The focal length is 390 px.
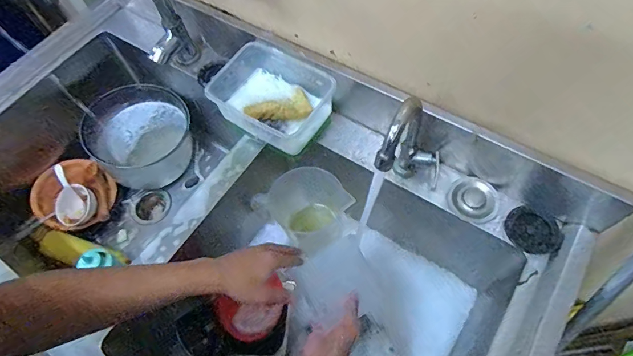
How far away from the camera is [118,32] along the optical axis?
0.999 metres

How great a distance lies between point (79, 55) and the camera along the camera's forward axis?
3.175ft

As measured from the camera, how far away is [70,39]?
3.097 ft

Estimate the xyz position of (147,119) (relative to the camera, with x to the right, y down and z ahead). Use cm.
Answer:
(-45.4, -15.7, 105.0)

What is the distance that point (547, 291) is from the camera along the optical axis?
1.928 ft

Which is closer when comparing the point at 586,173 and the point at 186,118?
the point at 586,173

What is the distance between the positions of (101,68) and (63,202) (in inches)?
14.01

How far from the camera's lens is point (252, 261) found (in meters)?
0.537

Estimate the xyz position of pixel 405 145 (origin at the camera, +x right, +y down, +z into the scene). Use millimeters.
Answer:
(156, -56, 684)

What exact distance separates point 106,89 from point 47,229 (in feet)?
1.259

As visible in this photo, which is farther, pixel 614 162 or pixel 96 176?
pixel 96 176

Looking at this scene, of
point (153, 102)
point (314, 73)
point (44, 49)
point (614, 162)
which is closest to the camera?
point (614, 162)

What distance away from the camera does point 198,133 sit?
3.392 feet

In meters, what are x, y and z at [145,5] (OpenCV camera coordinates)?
(-0.438, -0.443, 1.001)

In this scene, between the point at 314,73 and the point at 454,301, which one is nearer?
the point at 314,73

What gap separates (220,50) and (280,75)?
0.582ft

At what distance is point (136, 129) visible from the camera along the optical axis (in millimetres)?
1040

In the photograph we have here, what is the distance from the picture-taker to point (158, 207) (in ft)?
3.404

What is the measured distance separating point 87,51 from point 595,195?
1.128 meters

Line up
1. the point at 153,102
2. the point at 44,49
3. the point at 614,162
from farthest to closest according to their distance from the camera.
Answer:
the point at 153,102
the point at 44,49
the point at 614,162

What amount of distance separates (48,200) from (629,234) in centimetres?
122.2

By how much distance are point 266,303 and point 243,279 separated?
0.314 meters

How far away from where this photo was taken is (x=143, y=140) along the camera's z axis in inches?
40.63
